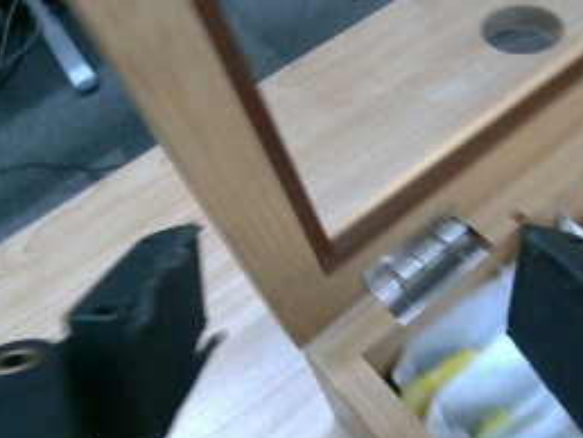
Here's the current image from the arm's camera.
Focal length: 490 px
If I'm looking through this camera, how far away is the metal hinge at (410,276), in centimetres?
Approximately 15.1 centimetres
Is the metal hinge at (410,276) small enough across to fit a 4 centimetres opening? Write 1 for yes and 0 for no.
1
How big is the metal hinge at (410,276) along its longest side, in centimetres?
Approximately 3.7 centimetres
